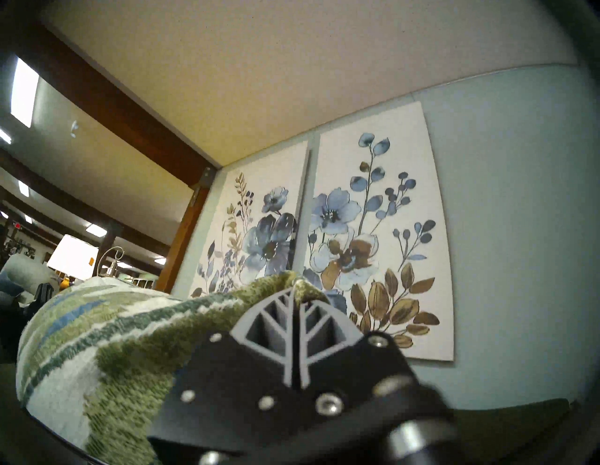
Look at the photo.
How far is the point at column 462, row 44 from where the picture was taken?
Looks like 91.5 centimeters.
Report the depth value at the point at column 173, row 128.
Its depth is about 183.3 centimeters.
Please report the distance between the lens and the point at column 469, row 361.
Its depth is about 60.3 centimeters.
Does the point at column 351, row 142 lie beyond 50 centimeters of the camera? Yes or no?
Yes.
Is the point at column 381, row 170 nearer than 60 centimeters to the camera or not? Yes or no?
No.
